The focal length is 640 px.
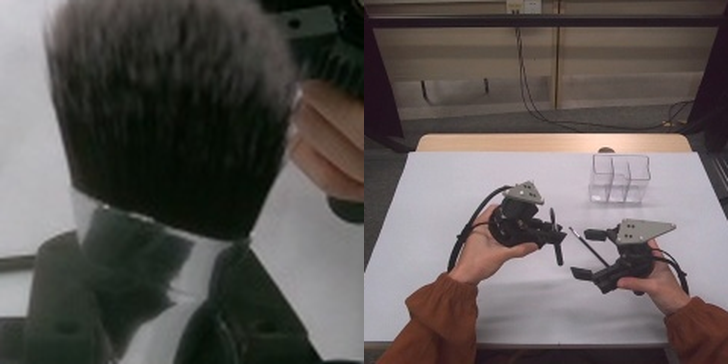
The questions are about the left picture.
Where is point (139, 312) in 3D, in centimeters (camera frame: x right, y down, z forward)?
(-0.6, 1.7, 8.3)

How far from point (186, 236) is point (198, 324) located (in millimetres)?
17

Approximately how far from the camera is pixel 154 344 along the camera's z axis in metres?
0.087

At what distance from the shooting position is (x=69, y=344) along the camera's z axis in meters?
0.072

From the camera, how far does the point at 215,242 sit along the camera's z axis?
7.6 centimetres

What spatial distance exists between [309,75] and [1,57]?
0.183m

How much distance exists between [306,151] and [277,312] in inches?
6.28

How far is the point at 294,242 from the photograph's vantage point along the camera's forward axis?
11.94 inches

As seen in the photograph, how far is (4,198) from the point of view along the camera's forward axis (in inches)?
10.55

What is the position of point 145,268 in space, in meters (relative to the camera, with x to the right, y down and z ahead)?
(-0.005, 0.011, 0.078)

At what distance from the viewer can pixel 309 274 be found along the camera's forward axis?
0.293m

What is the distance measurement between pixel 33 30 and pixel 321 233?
0.593ft

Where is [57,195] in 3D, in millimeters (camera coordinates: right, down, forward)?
(-55, 6, 278)

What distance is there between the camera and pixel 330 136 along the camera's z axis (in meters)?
0.223

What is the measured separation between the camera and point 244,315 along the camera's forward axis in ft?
0.269

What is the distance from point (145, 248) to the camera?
0.076 meters

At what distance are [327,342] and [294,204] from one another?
0.072m
